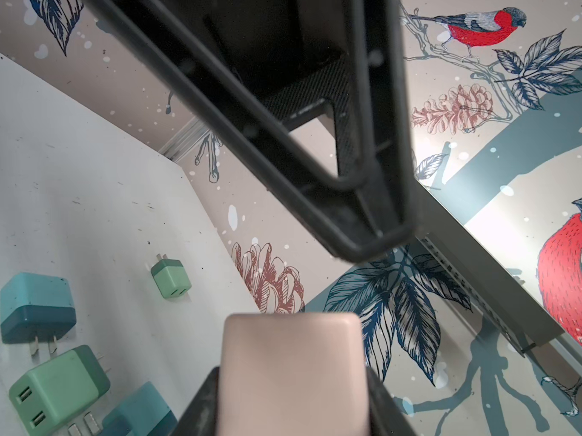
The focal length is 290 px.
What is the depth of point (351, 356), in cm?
7.8
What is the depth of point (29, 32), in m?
0.50
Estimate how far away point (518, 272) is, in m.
0.53
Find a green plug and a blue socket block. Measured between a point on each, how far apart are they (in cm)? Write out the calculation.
Green plug: pixel (167, 271), depth ~ 39.7 cm
Blue socket block: pixel (37, 310), depth ~ 22.1 cm
Offset across the image ~ 2.5 cm
Depth offset = 39.7 - 22.1 = 17.6 cm
Distance = sqrt(offset across the image**2 + depth offset**2) = sqrt(2.5**2 + 17.6**2) = 17.8 cm
